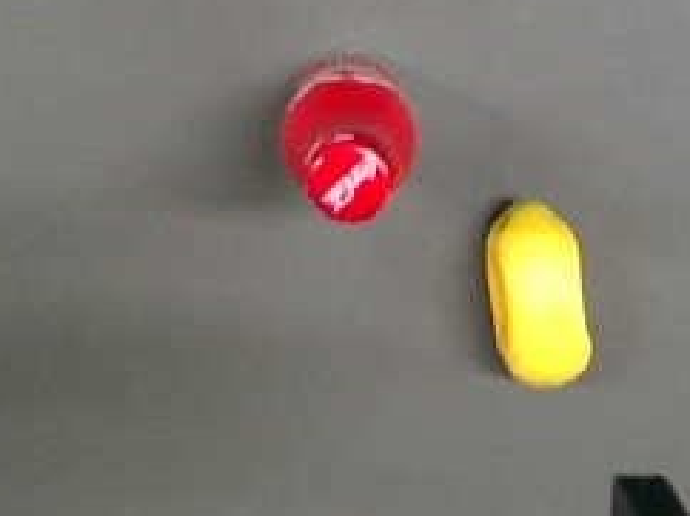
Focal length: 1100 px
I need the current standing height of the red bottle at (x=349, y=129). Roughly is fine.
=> 18 centimeters
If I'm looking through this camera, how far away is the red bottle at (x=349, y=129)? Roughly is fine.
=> 37 centimeters
